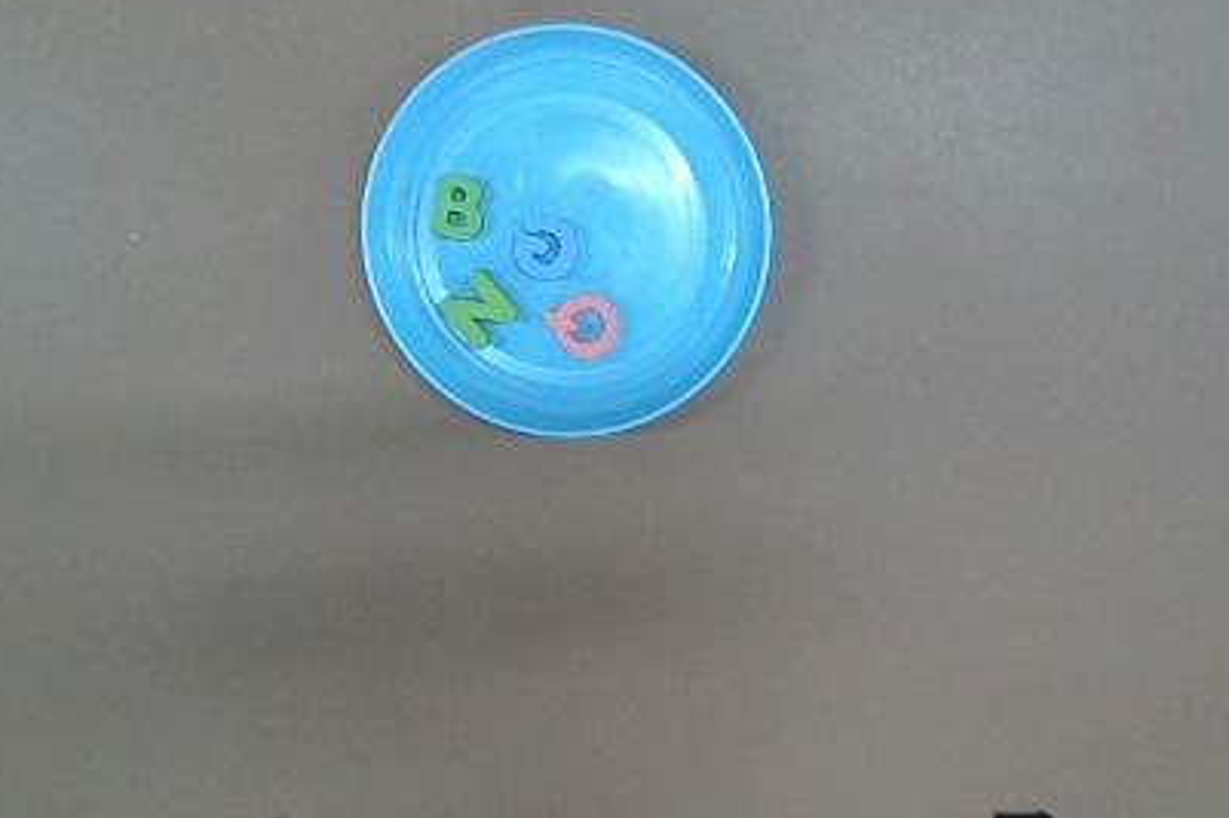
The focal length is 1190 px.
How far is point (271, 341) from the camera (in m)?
0.607
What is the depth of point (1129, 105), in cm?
58.2
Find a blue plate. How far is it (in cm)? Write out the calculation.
Position in the image: (684, 160)
Edges: (568, 26), (568, 439)
Apparent size = 439 − 26 = 413 px
Physical size ≈ 20.0 cm
Distance = focal length × physical size ÷ apparent size = 1190 × 20.0 ÷ 413 = 57.6 cm
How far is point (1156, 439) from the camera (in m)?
0.604
